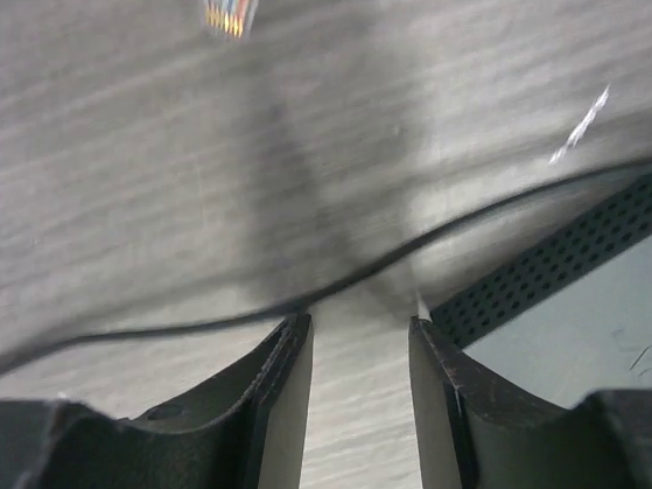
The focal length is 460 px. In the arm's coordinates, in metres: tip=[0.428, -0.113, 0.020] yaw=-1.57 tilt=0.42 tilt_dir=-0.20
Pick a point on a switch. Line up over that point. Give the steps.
Switch: pixel (649, 313)
Spot straight below the gripper: (358, 317)
Gap right in the picture ≈ 0.085 m
Gap up in the picture ≈ 0.011 m
Picture right, in the arm's axes = (cos(yaw), sin(yaw)) = (cos(-1.57), sin(-1.57)) = (0.001, -1.000)
Picture up, in the arm's axes = (-sin(yaw), cos(yaw)) = (1.000, 0.001)
Move = gap right × picture right + gap up × picture up = 0.085 × (0.001, -1.000) + 0.011 × (1.000, 0.001) = (0.011, -0.085) m
Goal = tip + move = (0.428, -0.113) + (0.011, -0.085) = (0.439, -0.198) m
Length of the move = √(0.011² + (-0.085)²) = 0.086 m
Lined up to begin with (within 0.02 m)? 0.086 ≥ 0.02, so no
